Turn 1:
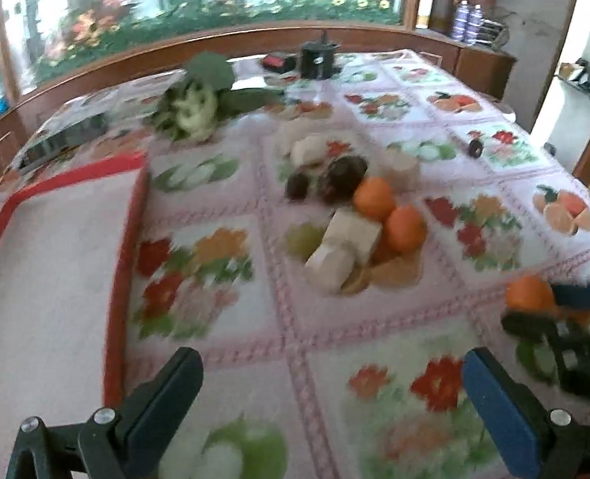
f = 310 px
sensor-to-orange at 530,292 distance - 5.8 in
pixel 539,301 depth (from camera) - 5.6 in
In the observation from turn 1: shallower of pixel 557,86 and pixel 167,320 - pixel 167,320
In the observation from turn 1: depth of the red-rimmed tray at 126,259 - 7.6 in
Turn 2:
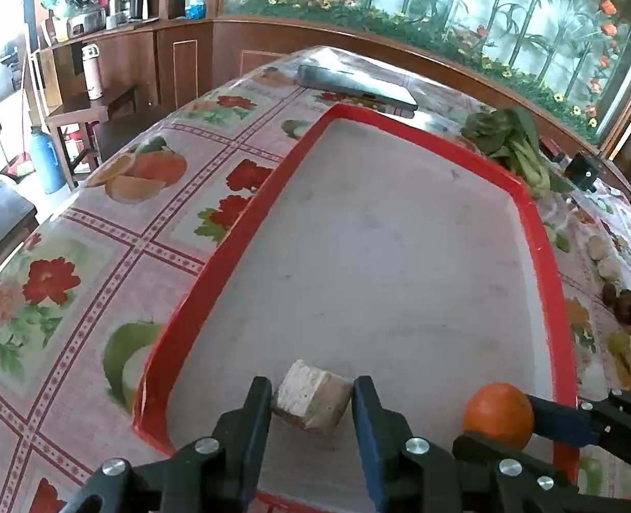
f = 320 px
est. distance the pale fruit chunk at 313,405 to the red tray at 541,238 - 8.9 in
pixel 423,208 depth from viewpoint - 9.1 in
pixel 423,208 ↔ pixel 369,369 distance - 5.6 in
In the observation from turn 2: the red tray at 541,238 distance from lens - 8.2 in
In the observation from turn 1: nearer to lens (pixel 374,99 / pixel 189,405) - pixel 189,405
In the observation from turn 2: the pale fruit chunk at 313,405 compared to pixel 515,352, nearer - the pale fruit chunk at 313,405
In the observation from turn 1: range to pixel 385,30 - 43.3 in
